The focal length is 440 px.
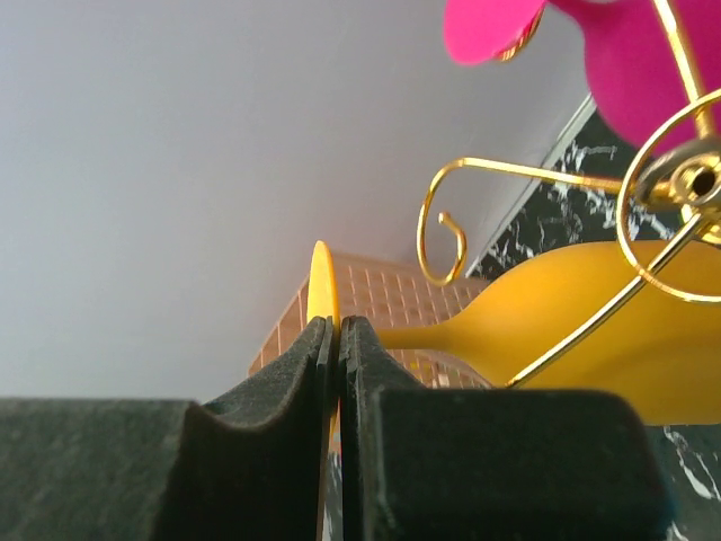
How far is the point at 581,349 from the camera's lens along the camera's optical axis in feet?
0.536

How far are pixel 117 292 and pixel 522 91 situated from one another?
59.7cm

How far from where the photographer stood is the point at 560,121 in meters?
0.560

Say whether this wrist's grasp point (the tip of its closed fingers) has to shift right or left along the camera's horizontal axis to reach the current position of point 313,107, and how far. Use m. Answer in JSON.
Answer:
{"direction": "left", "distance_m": 0.045}

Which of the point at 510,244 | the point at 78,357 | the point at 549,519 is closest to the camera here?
the point at 549,519

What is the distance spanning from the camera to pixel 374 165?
22.10 inches

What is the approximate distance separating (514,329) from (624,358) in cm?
4.1

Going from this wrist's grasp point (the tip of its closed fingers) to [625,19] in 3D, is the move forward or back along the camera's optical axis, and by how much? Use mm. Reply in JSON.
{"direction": "forward", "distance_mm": 37}

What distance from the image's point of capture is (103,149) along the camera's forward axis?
0.480 metres

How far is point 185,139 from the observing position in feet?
1.609

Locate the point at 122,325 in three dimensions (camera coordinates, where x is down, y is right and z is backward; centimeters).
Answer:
(7.6, -36.0, -66.3)

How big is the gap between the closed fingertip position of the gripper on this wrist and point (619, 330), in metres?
0.104

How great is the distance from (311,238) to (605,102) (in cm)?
45.1

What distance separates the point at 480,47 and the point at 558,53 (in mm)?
412

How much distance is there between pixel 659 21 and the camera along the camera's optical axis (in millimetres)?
181

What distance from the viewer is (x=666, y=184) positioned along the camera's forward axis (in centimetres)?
12.3

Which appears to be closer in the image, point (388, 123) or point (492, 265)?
point (388, 123)

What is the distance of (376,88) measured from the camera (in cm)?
49.3

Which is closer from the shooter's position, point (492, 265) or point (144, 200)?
point (144, 200)

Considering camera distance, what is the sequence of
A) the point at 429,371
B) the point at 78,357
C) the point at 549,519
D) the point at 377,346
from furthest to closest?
the point at 78,357, the point at 429,371, the point at 377,346, the point at 549,519

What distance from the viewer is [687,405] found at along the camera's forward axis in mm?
168

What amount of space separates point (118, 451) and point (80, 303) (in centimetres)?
70.2

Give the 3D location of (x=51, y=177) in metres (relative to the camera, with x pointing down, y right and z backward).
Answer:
(-0.109, -0.347, -0.491)

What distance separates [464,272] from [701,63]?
0.518 metres

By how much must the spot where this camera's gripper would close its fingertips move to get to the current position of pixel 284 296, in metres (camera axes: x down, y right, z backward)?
(0.018, -0.111, -0.540)

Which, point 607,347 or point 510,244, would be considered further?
point 510,244

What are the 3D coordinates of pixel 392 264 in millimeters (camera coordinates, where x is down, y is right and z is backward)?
(-12, 36, -516)
